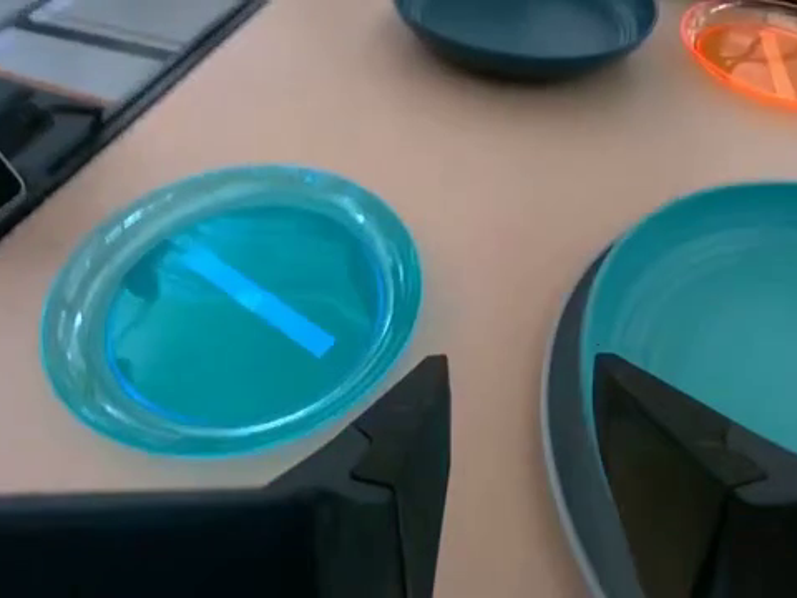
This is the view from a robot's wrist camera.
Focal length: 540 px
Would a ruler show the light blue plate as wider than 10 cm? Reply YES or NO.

YES.

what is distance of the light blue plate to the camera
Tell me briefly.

It's 24.1 cm away.

